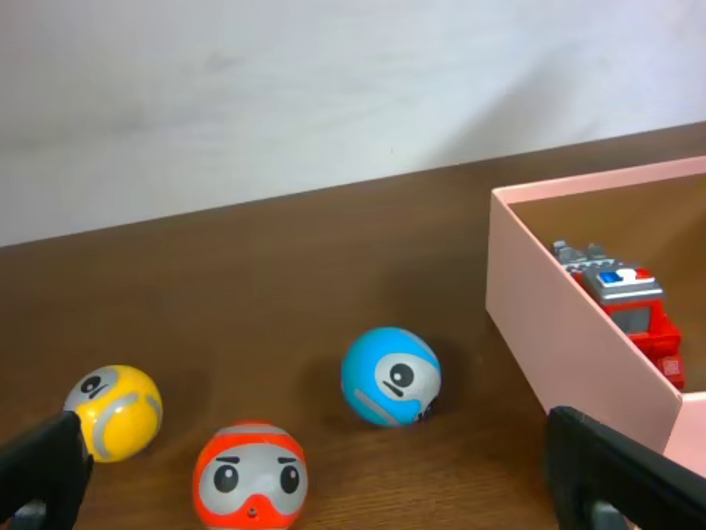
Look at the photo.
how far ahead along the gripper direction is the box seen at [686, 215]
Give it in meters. 0.244 meters
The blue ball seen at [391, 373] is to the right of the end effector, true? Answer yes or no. yes
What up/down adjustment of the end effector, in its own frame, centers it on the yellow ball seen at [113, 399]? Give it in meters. 0.119 meters down
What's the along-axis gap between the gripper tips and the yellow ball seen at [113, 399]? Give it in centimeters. 14.3 centimeters
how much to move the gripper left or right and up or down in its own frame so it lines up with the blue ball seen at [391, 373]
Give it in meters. 0.040 meters right and 0.096 meters down
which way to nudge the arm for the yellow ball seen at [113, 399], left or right left
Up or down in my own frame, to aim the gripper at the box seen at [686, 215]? down
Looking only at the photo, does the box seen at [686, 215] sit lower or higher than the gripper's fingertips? higher
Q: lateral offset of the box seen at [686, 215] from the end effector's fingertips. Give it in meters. 0.258 meters right
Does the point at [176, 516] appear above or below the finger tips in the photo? below
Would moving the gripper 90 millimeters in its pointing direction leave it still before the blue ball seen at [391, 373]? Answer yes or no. yes
